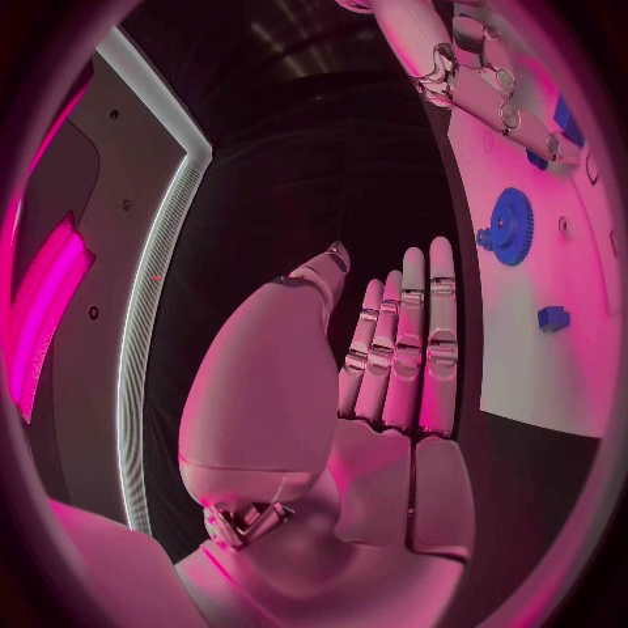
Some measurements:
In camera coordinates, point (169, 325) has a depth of 0.883 m.
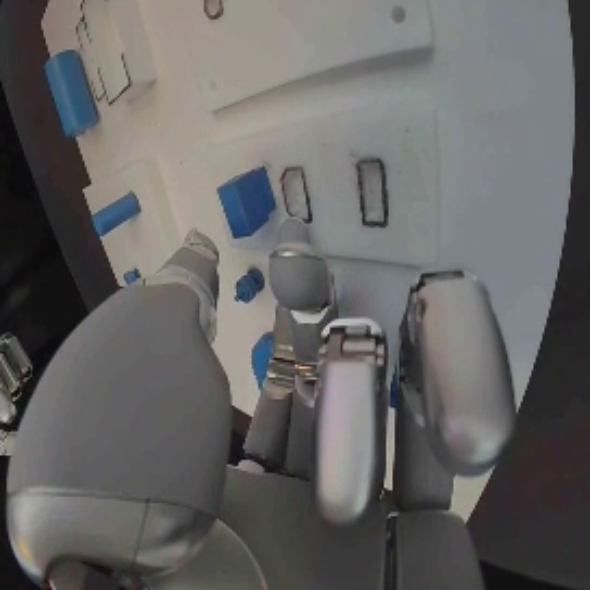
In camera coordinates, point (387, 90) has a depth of 0.102 m.
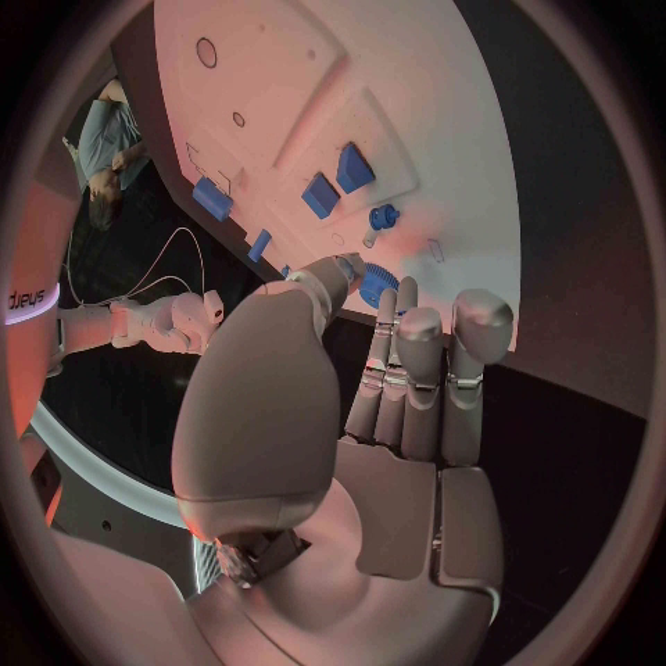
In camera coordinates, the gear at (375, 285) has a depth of 0.191 m.
